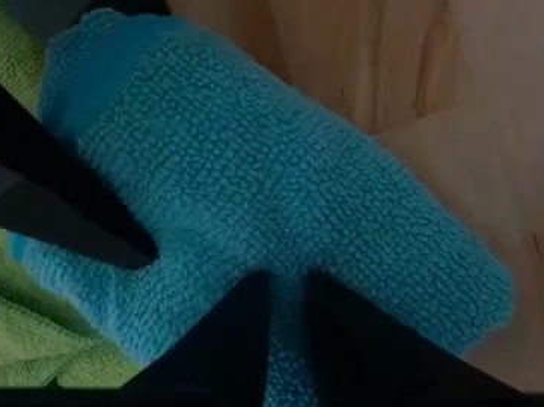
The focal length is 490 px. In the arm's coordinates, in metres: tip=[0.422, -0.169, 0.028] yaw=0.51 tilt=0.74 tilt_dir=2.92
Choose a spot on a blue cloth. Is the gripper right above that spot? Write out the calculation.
Blue cloth: at (262, 189)
Spot straight below the gripper: (296, 300)
Gap right in the picture ≈ -0.001 m
Gap up in the picture ≈ 0.023 m
Picture right, in the arm's axes = (cos(yaw), sin(yaw)) = (cos(0.51), sin(0.51)) = (0.873, 0.488)
Picture up, in the arm's axes = (-sin(yaw), cos(yaw)) = (-0.488, 0.873)
Move = gap right × picture right + gap up × picture up = -0.001 × (0.873, 0.488) + 0.023 × (-0.488, 0.873) = (-0.012, 0.020) m
New position = tip + move = (0.422, -0.169) + (-0.012, 0.020) = (0.410, -0.149) m
Length of the move = √((-0.012)² + 0.020²) = 0.023 m
Lined up (within 0.02 m)? 0.023 ≥ 0.02, so no
